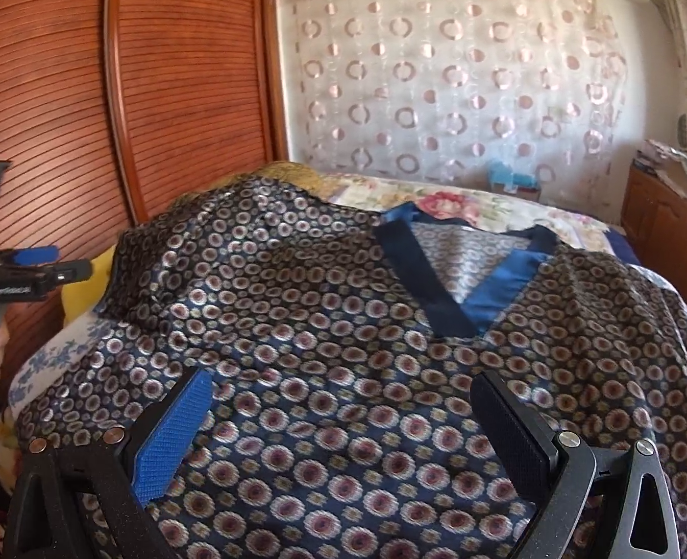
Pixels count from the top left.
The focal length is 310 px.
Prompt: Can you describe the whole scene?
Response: A dark patterned garment is spread out across a bed in a room, with two gripper fingers in the foreground. Behind it are reddish-brown slatted wooden doors on the left and a pale curtain with rings and dots. Some wooden furniture with items on top stands at the right.

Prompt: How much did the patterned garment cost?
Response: The photo can't tell.

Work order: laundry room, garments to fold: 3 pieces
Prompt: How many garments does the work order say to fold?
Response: 3 pieces

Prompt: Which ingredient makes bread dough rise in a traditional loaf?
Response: Yeast

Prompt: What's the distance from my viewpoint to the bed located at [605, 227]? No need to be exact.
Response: Around 39 inches.

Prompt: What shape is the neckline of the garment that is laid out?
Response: V-shaped

